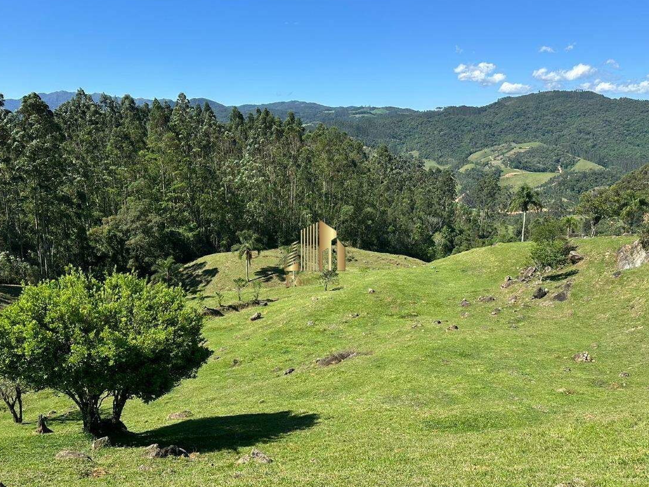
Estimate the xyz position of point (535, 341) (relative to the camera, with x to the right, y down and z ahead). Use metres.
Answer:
(25.65, 12.12, 51.10)

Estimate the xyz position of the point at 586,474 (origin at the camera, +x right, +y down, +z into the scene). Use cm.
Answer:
(1156, 1025, 1840)

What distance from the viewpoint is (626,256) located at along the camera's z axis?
67515 millimetres

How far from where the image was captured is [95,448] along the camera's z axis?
2773 cm

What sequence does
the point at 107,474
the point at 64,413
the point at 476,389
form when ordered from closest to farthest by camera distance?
the point at 107,474 < the point at 476,389 < the point at 64,413

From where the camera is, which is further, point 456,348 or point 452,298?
point 452,298

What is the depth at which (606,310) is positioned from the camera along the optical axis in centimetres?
5754

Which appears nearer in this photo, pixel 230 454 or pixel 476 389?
pixel 230 454

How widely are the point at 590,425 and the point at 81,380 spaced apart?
3335 centimetres

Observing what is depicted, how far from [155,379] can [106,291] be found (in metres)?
8.82

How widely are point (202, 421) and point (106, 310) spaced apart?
13.5 metres

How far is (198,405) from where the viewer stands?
4366cm

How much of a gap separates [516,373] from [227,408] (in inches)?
1136

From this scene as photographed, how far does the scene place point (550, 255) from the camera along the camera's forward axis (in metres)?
73.4

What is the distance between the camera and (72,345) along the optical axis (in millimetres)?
27933

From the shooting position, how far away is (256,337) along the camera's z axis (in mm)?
66094

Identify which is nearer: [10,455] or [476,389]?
[10,455]

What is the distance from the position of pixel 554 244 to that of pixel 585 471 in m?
65.5

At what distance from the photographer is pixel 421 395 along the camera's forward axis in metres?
37.5

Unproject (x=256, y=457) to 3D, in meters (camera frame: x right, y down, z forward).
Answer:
(-4.11, 12.98, 24.67)

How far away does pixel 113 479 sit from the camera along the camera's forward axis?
21282 millimetres

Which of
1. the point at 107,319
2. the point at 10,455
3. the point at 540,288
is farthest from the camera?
the point at 540,288

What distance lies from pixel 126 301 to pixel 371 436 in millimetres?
21400
